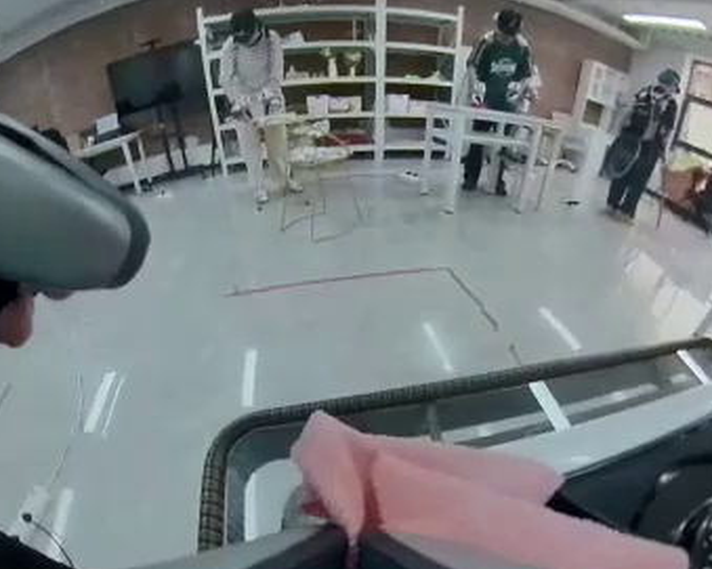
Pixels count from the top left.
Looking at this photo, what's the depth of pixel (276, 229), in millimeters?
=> 2287
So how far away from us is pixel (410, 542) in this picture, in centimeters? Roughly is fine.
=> 7
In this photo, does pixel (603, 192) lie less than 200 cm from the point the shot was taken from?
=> No
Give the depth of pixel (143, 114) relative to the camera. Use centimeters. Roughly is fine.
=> 365
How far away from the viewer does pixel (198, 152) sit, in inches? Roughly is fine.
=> 160
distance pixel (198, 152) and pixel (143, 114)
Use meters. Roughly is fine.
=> 0.89
